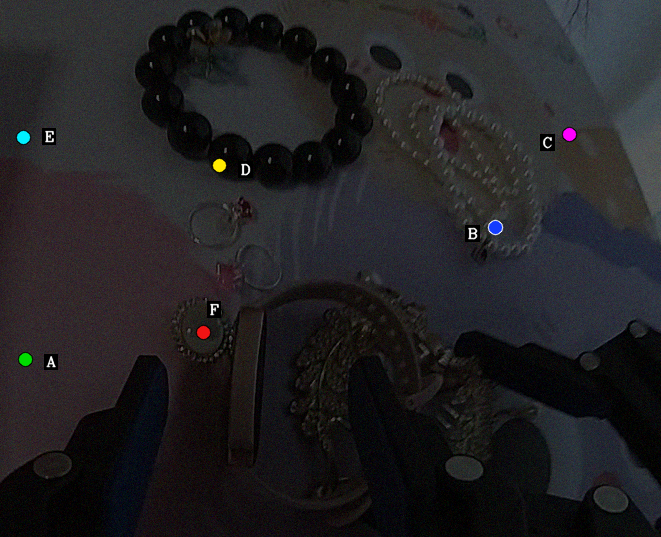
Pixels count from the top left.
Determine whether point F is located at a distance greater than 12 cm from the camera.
Yes.
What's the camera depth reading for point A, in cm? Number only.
12.4
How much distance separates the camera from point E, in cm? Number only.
14.5
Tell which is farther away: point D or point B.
point B
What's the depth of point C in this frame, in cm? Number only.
29.0
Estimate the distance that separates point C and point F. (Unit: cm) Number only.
25.8
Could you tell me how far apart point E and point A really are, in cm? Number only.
7.7
